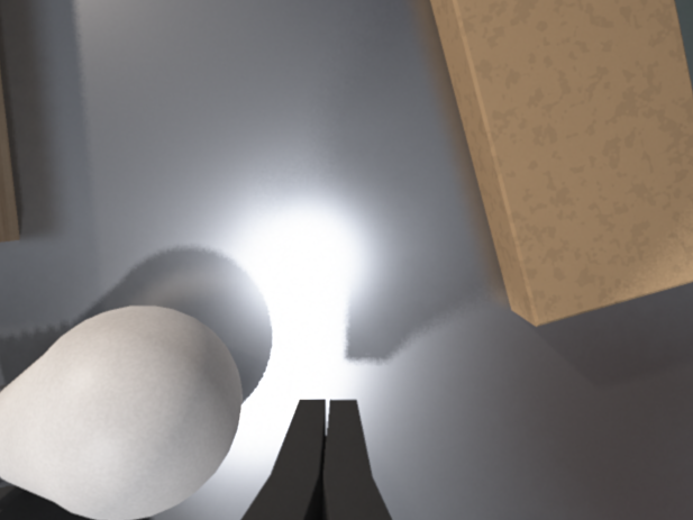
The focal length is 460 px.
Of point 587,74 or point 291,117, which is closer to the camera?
point 587,74

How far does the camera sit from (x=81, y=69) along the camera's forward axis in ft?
0.438

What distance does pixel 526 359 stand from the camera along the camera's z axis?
0.144 meters

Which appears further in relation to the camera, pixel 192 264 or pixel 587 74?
pixel 192 264

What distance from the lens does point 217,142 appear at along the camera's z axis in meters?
0.136

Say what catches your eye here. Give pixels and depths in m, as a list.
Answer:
- bulb [117, 416]: 0.095 m
- box [578, 142]: 0.116 m

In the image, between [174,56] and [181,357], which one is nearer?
[181,357]

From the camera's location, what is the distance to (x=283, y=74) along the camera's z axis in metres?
0.133

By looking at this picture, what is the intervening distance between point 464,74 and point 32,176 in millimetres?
129

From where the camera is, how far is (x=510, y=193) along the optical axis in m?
0.118

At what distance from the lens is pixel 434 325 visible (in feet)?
0.469

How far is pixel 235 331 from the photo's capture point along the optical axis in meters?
0.144

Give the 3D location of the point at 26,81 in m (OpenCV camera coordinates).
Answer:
(-0.094, -0.052, 0.134)

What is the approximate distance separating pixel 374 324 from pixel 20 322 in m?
0.111

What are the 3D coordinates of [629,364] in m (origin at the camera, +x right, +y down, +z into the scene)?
(0.088, 0.033, 0.144)

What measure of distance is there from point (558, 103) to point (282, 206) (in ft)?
0.259

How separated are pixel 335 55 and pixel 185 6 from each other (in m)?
0.045

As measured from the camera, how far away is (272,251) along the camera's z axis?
140mm
